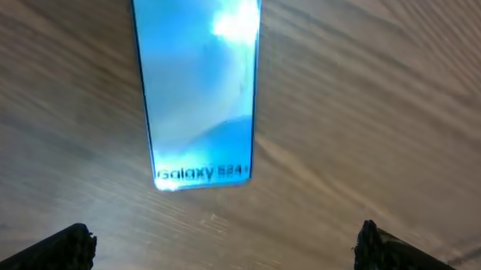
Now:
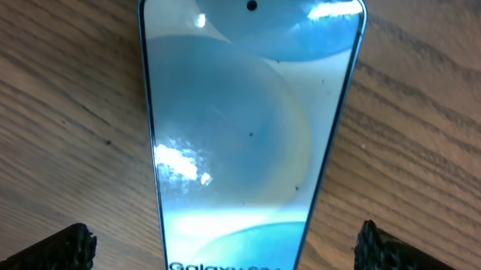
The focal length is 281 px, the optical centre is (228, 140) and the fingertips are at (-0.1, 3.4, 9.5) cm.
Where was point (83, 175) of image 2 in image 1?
[85, 101]
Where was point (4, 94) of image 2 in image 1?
[27, 36]
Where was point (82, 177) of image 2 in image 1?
[84, 103]
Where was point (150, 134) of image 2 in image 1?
[137, 57]
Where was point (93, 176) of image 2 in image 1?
[93, 101]
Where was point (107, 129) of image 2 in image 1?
[104, 58]
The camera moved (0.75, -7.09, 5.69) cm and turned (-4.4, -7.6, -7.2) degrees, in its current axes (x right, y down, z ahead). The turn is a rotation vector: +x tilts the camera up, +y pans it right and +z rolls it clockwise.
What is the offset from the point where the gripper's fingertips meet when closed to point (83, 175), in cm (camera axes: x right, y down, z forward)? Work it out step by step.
In image 1: (85, 101)
Lens distortion: small
Corrected for the turn = (85, 101) rotated by (4.4, 7.6, 7.2) degrees = (134, 67)
Shift in y = 67 − 175 = -108 px
Pixels from centre = 67 − 140 = -73 px
Depth = (focal length × move down − pixels from centre × move ahead) / shift = (281 × (-7.09) − (-73) × 5.69) / (-108) = (-1992.29 − (-415.37)) / (-108) = -1576.92 / (-108) = 14.6 cm
Right of the camera = (x − centre x) × depth / focal length = (83 − 228) × 14.6 / 281 = -7.5 cm
Down from the camera = (y − centre y) × depth / focal length = (175 − 140) × 14.6 / 281 = 1.8 cm
Offset = (right, down, depth) − fingertips = (-7.5, 1.8, 14.6) − (-0.1, 3.4, 9.5) = (-7.4, -1.6, 5.1) cm
Between the fingers? no
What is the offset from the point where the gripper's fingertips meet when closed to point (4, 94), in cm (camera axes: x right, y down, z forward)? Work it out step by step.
In image 1: (27, 36)
Lens distortion: small
Corrected for the turn = (27, 36) rotated by (4.4, 7.6, 7.2) degrees = (88, -1)
Shift in y = -1 − 94 = -95 px
Pixels from centre = -1 − 140 = -141 px
Depth = (focal length × move down − pixels from centre × move ahead) / shift = (281 × (-7.09) − (-141) × 5.69) / (-95) = (-1992.29 − (-802.29)) / (-95) = -1190 / (-95) = 12.5 cm
Right of the camera = (x − centre x) × depth / focal length = (4 − 228) × 12.5 / 281 = -10.0 cm
Down from the camera = (y − centre y) × depth / focal length = (94 − 140) × 12.5 / 281 = -2.0 cm
Offset = (right, down, depth) − fingertips = (-10.0, -2.0, 12.5) − (-0.1, 3.4, 9.5) = (-9.9, -5.4, 3.0) cm
Between the fingers? no
